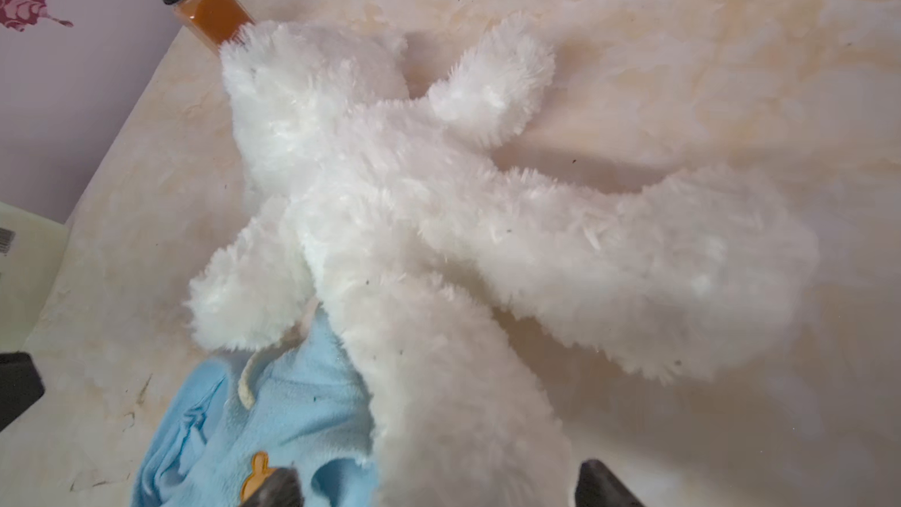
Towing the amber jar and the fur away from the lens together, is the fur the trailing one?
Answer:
Yes.
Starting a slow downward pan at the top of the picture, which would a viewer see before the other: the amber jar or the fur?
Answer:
The amber jar.
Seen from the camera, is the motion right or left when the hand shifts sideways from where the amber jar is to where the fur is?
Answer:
Right.
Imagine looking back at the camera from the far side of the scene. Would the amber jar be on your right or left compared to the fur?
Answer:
Right.
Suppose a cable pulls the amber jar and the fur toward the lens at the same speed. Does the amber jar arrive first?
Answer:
No.
